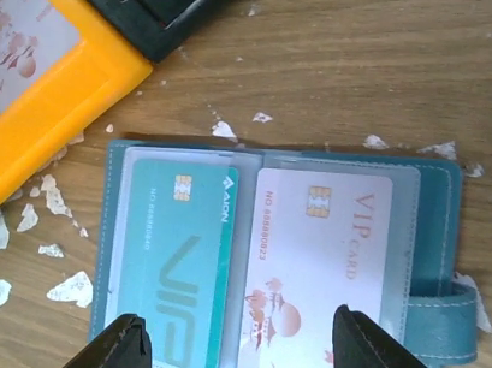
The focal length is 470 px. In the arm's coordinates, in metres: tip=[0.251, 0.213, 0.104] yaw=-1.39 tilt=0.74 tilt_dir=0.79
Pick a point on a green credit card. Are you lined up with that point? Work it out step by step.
Green credit card: pixel (175, 268)
Spot straight below the gripper: (349, 295)
Gap right in the image ≈ -0.075 m
Gap up in the image ≈ 0.009 m
Image right, in the arm's axes = (cos(yaw), sin(yaw)) = (cos(-1.39), sin(-1.39)) = (0.180, -0.984)
Image up, in the arm's axes = (-sin(yaw), cos(yaw)) = (0.984, 0.180)
Move = gap right * image right + gap up * image up = -0.075 * (0.180, -0.984) + 0.009 * (0.984, 0.180) = (-0.005, 0.075) m
Goal = tip + move = (0.251, 0.213) + (-0.005, 0.075) = (0.246, 0.288) m
Length of the move = sqrt((-0.005)^2 + 0.075^2) = 0.075 m
Lined up (within 0.02 m)? 0.075 >= 0.02, so no
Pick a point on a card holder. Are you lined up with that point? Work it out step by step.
Card holder: pixel (229, 247)
Spot straight below the gripper: (349, 295)
Gap right in the image ≈ -0.048 m
Gap up in the image ≈ 0.017 m
Image right, in the arm's axes = (cos(yaw), sin(yaw)) = (cos(-1.39), sin(-1.39)) = (0.180, -0.984)
Image up, in the arm's axes = (-sin(yaw), cos(yaw)) = (0.984, 0.180)
Move = gap right * image right + gap up * image up = -0.048 * (0.180, -0.984) + 0.017 * (0.984, 0.180) = (0.008, 0.050) m
Goal = tip + move = (0.251, 0.213) + (0.008, 0.050) = (0.259, 0.263) m
Length of the move = sqrt(0.008^2 + 0.050^2) = 0.051 m
Lined up (within 0.02 m)? 0.051 >= 0.02, so no
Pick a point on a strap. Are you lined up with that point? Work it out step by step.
Strap: pixel (439, 334)
Spot straight below the gripper: (349, 295)
Gap right in the image ≈ 0.030 m
Gap up in the image ≈ -0.010 m
Image right, in the arm's axes = (cos(yaw), sin(yaw)) = (cos(-1.39), sin(-1.39)) = (0.180, -0.984)
Image up, in the arm's axes = (-sin(yaw), cos(yaw)) = (0.984, 0.180)
Move = gap right * image right + gap up * image up = 0.030 * (0.180, -0.984) + (-0.010) * (0.984, 0.180) = (-0.004, -0.031) m
Goal = tip + move = (0.251, 0.213) + (-0.004, -0.031) = (0.247, 0.182) m
Length of the move = sqrt((-0.004)^2 + (-0.031)^2) = 0.031 m
Lined up (within 0.02 m)? 0.031 >= 0.02, so no
